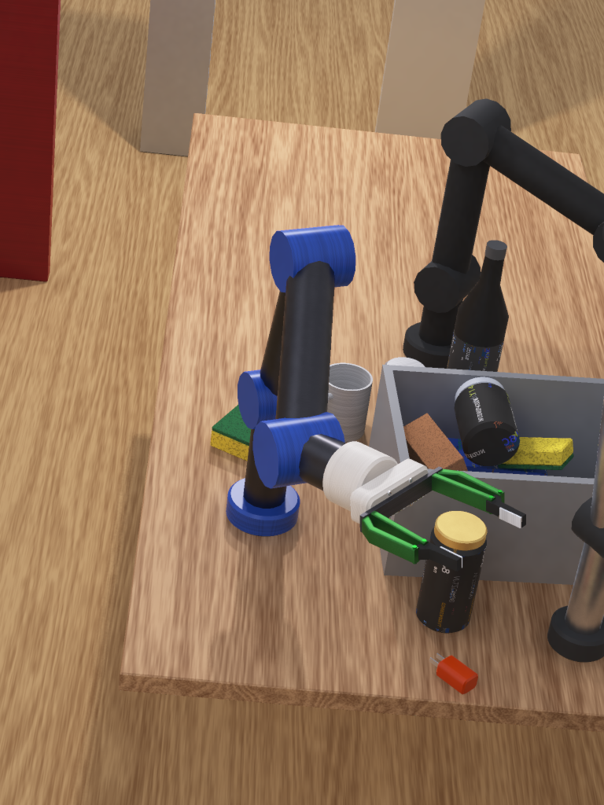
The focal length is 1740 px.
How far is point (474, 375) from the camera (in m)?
2.468
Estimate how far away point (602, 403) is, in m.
2.509
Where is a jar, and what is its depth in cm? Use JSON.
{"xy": [446, 585], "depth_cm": 220.8}
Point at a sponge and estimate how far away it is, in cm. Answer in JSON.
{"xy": [541, 453], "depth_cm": 238.7}
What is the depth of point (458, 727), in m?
3.010
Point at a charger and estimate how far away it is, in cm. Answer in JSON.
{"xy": [455, 674], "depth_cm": 216.0}
